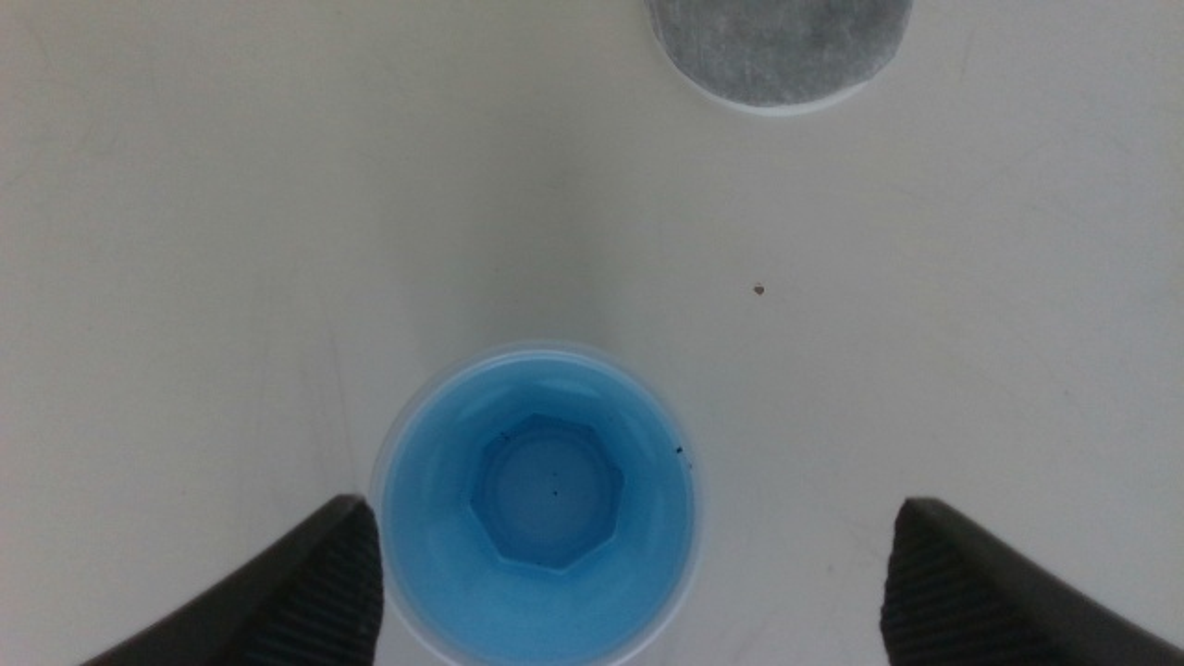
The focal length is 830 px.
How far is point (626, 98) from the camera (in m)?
0.266
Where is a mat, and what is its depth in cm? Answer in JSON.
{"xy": [779, 45], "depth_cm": 26.3}
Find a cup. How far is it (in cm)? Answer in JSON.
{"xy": [539, 500], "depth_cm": 24.5}
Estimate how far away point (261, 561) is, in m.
0.095
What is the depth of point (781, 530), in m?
0.248
